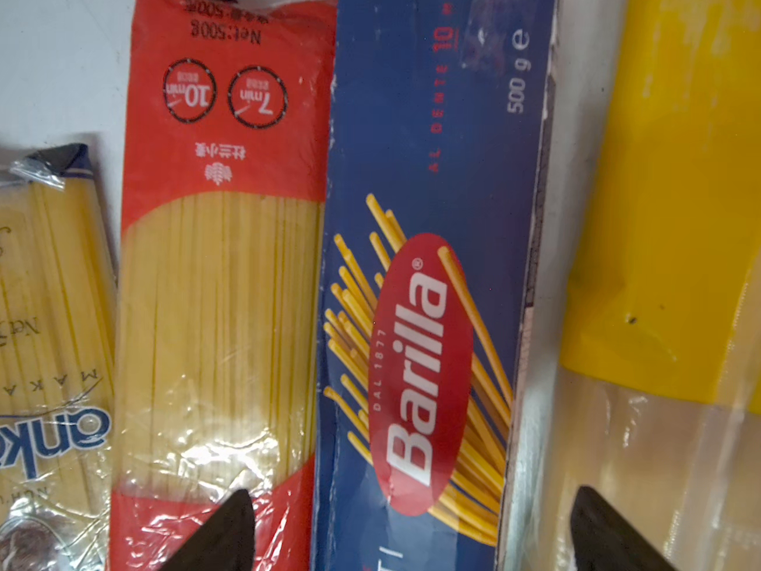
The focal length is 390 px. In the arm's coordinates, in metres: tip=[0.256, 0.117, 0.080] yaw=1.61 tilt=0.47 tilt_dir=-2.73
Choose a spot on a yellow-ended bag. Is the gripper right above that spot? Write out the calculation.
Yellow-ended bag: at (718, 211)
Where the gripper would land: (418, 452)
Error right in the picture ≈ 0.089 m
Error up in the picture ≈ 0.071 m
Picture right, in the arm's axes = (cos(yaw), sin(yaw)) = (cos(1.61), sin(1.61)) = (-0.039, 0.999)
Picture up, in the arm's axes = (-sin(yaw), cos(yaw)) = (-0.999, -0.039)
Move = error right · picture right + error up · picture up = 0.089 · (-0.039, 0.999) + 0.071 · (-0.999, -0.039) = (-0.074, 0.086) m
New position = tip + move = (0.256, 0.117) + (-0.074, 0.086) = (0.182, 0.203) m
Length of the move = √((-0.074)² + 0.086²) = 0.113 m
Lined up (within 0.02 m)? 0.113 ≥ 0.02, so no
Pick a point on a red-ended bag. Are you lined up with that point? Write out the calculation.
Red-ended bag: at (221, 240)
Where the gripper would land: (418, 452)
Error right in the picture ≈ -0.076 m
Error up in the picture ≈ 0.065 m
Picture right, in the arm's axes = (cos(yaw), sin(yaw)) = (cos(1.61), sin(1.61)) = (-0.039, 0.999)
Picture up, in the arm's axes = (-sin(yaw), cos(yaw)) = (-0.999, -0.039)
Move = error right · picture right + error up · picture up = -0.076 · (-0.039, 0.999) + 0.065 · (-0.999, -0.039) = (-0.062, -0.078) m
New position = tip + move = (0.256, 0.117) + (-0.062, -0.078) = (0.194, 0.039) m
Length of the move = √((-0.062)² + (-0.078)²) = 0.100 m
Lined up (within 0.02 m)? 0.100 ≥ 0.02, so no
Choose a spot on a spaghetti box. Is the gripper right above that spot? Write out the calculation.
Spaghetti box: at (439, 150)
Where the gripper would land: (418, 452)
Error right in the picture ≈ 0.005 m
Error up in the picture ≈ 0.089 m
Picture right, in the arm's axes = (cos(yaw), sin(yaw)) = (cos(1.61), sin(1.61)) = (-0.039, 0.999)
Picture up, in the arm's axes = (-sin(yaw), cos(yaw)) = (-0.999, -0.039)
Move = error right · picture right + error up · picture up = 0.005 · (-0.039, 0.999) + 0.089 · (-0.999, -0.039) = (-0.089, 0.002) m
New position = tip + move = (0.256, 0.117) + (-0.089, 0.002) = (0.167, 0.119) m
Length of the move = √((-0.089)² + 0.002²) = 0.089 m
Lined up (within 0.02 m)? 0.089 ≥ 0.02, so no
